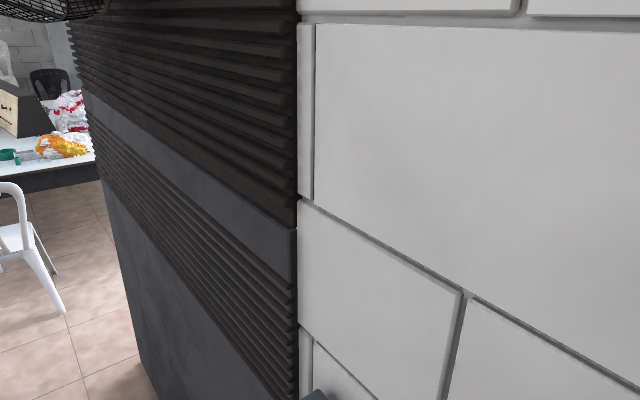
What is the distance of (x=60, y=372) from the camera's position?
1937 millimetres

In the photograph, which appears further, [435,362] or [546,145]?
[435,362]

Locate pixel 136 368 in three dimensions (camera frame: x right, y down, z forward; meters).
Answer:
(-0.893, 0.820, 1.967)

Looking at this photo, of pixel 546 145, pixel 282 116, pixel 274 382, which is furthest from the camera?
pixel 274 382

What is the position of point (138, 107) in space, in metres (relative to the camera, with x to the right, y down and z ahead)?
(-0.419, -0.213, 0.933)

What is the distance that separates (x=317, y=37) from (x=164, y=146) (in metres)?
0.54

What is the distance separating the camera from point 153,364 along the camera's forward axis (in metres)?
1.68

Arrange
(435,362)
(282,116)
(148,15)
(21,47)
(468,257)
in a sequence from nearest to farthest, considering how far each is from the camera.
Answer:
1. (468,257)
2. (435,362)
3. (282,116)
4. (148,15)
5. (21,47)

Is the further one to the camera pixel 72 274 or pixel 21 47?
pixel 21 47

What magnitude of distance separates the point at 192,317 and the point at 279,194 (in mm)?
620

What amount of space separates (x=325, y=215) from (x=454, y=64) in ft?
0.73

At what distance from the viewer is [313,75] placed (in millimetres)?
409

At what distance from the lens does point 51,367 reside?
1.96m

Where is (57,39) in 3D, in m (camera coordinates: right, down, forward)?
(-3.457, -2.114, 5.322)

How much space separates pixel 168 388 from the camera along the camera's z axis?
59.86 inches

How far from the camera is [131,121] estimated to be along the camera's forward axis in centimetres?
99.4

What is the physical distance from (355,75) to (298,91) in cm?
9.4

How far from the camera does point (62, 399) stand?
5.910ft

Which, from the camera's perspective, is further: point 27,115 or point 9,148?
point 27,115

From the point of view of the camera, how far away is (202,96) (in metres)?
0.59

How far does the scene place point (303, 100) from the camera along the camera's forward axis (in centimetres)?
42.9

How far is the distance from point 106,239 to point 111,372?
55.56 inches

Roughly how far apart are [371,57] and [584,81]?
6.46 inches
